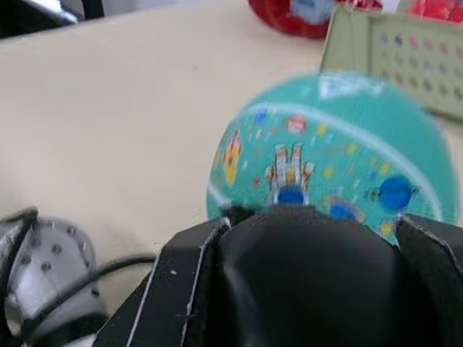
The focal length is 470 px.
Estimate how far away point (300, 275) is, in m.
0.073
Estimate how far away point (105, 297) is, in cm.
35.2
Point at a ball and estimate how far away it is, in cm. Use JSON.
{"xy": [340, 143], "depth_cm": 26.7}
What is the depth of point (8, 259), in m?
0.263
